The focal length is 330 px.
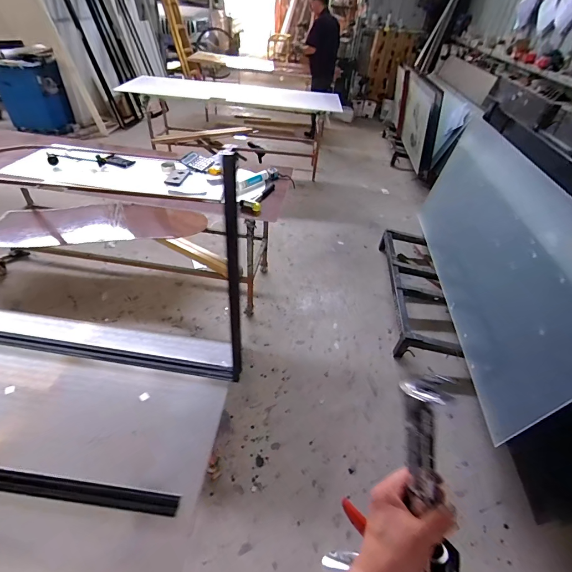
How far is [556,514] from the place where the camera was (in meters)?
1.341

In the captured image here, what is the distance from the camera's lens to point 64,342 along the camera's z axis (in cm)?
91.5

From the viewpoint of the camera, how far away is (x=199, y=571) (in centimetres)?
123.8

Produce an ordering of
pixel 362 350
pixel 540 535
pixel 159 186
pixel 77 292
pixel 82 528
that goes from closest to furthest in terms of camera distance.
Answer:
pixel 82 528, pixel 540 535, pixel 159 186, pixel 362 350, pixel 77 292

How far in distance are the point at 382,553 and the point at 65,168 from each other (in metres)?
2.246

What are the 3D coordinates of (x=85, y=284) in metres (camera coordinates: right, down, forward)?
(-1.427, -0.010, 2.355)

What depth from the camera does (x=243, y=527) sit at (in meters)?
1.348

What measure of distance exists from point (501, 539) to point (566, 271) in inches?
44.46

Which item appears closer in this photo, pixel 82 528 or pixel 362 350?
pixel 82 528

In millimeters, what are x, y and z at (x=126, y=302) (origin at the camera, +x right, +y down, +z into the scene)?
(-1098, 113, 2277)

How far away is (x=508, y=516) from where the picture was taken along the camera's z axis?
1.404m

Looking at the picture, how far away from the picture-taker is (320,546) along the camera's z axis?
4.205 ft

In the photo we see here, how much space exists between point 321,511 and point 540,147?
253.8 cm

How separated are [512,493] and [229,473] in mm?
1248

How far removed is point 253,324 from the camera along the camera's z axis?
227.3 cm

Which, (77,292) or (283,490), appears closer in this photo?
(283,490)

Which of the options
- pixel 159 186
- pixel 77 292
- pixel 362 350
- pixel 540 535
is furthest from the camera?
pixel 77 292

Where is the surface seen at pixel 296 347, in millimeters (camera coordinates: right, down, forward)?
(66, 377, 2016)

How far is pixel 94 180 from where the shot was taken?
182.5 cm

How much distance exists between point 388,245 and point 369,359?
1157 millimetres

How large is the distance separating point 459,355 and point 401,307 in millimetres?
471

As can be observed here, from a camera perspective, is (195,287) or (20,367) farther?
(195,287)

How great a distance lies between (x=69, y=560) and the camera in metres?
0.612
